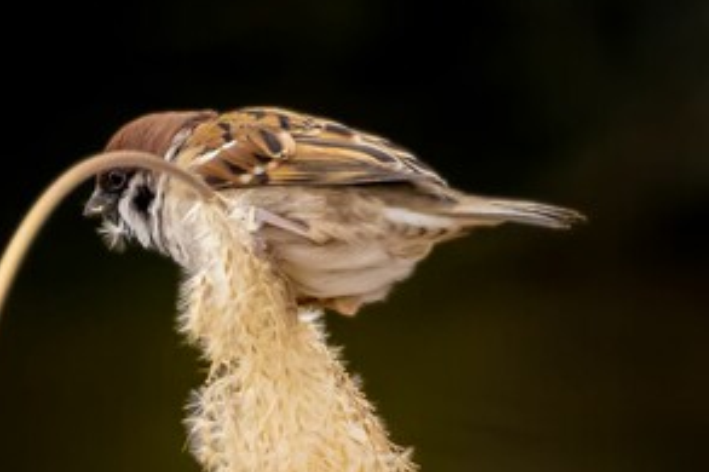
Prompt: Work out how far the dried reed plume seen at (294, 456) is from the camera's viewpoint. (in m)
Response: 0.595 m.

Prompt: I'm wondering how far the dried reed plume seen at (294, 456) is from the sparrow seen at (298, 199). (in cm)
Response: 7.5 cm.

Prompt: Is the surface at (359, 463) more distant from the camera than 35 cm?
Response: Yep.

